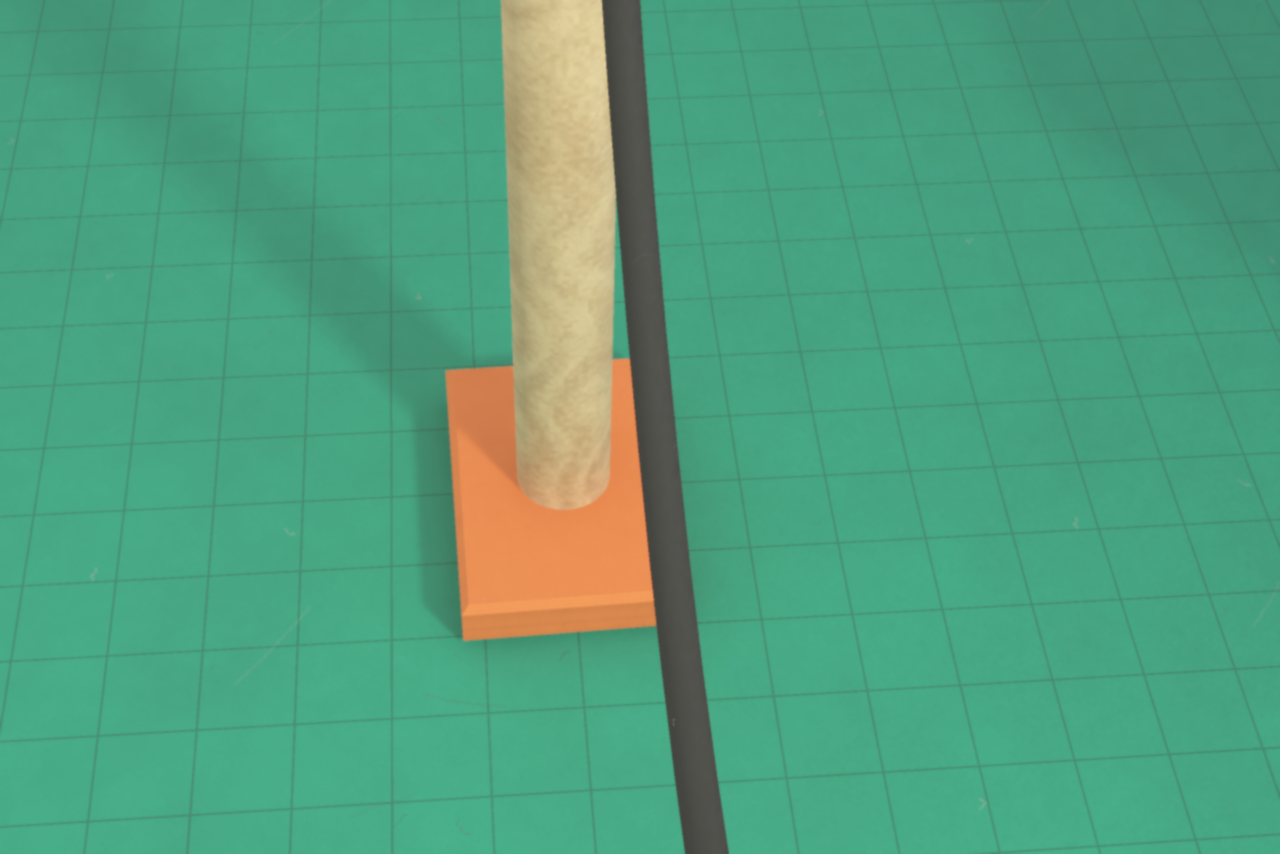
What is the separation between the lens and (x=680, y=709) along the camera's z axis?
0.862 ft

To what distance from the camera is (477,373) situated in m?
0.561

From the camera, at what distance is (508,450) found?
542 millimetres

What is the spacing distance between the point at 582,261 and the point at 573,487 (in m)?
0.082

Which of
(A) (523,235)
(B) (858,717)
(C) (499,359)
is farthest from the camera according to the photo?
(C) (499,359)

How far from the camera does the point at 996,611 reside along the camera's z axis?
1.730 ft

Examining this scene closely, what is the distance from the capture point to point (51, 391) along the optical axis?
1.877 feet

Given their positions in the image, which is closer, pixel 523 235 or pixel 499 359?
pixel 523 235

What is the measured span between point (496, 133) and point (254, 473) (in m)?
0.164

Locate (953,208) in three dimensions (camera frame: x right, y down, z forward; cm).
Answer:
(10.3, -7.2, 63.7)

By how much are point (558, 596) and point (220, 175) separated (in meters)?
0.216

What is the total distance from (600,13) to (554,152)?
1.45 inches

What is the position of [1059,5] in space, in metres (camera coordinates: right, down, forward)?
(0.154, -0.155, 0.713)

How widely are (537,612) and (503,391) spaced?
7.7 centimetres

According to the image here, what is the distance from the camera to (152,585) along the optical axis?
526 millimetres

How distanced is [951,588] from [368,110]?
0.268 meters

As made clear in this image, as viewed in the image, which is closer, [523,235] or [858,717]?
[523,235]

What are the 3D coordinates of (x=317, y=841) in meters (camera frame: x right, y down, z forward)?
(-0.079, 0.101, 0.475)

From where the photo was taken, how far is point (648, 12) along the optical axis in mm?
704

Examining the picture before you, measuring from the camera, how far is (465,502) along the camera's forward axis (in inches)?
20.81

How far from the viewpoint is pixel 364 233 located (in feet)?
2.038

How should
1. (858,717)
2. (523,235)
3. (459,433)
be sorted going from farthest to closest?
(459,433), (858,717), (523,235)
